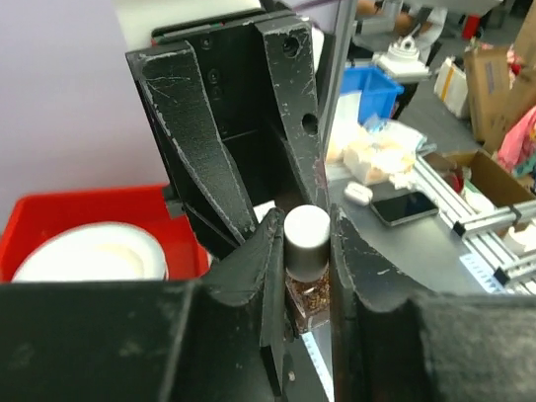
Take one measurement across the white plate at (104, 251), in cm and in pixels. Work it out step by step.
Actual span ≈ 19.1 cm
Edges: (32, 253), (162, 250)
Span in pixels = √((162 − 32)² + (253 − 250)²) = 130 px
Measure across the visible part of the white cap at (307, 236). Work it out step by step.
Actual span ≈ 2.7 cm
Edges: (307, 205), (307, 281)
Span in pixels = 281 − 205 = 76 px
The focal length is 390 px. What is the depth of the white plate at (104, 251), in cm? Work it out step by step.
Distance from the camera = focal length × actual span ÷ span in pixels = 390 × 19.1 ÷ 130 = 57.3 cm
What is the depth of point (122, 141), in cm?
68.6
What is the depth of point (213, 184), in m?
0.15
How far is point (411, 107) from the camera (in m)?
3.00
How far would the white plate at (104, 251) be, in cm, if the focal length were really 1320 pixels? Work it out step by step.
Distance from the camera = focal length × actual span ÷ span in pixels = 1320 × 19.1 ÷ 130 = 193.9 cm
